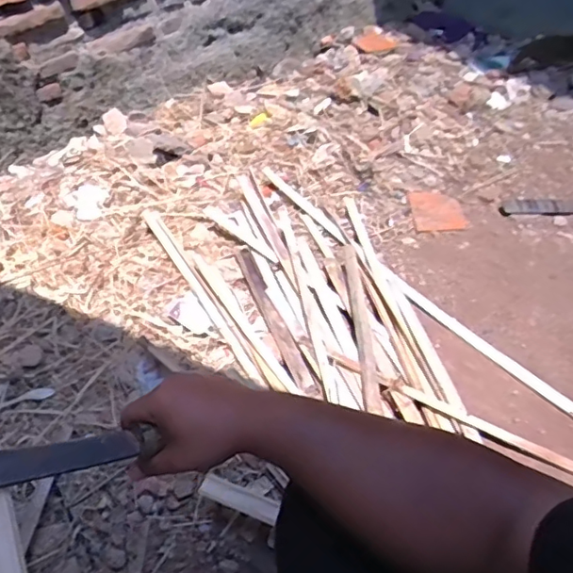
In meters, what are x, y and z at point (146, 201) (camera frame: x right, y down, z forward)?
(-0.351, -0.214, 1.403)

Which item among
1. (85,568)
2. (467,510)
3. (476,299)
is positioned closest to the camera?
(467,510)

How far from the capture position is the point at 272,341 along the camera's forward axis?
3.575 ft

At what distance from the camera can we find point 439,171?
5.046 ft

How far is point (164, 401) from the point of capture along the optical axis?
19.44 inches

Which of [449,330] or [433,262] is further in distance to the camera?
[433,262]

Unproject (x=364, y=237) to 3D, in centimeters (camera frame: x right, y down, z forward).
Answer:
(18.2, -11.6, 130.9)

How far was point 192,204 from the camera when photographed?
4.561ft

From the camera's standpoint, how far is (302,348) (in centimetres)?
107.2

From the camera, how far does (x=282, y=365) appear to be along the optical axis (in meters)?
1.056

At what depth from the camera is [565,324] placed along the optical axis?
1157 mm

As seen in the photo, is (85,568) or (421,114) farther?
(421,114)

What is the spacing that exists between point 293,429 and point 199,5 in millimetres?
1633

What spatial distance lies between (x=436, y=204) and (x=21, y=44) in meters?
1.148

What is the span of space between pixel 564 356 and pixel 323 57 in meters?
1.429

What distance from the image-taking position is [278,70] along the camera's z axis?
6.415 ft

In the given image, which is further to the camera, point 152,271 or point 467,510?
point 152,271

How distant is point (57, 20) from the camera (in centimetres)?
148.6

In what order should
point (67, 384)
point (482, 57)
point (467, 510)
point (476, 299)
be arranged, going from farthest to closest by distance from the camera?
point (482, 57)
point (476, 299)
point (67, 384)
point (467, 510)

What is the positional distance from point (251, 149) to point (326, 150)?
213 millimetres

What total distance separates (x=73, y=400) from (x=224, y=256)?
1.430 feet

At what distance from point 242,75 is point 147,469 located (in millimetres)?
1674

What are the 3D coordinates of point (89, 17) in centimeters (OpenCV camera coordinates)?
(-54.5, -74.3, 154.4)
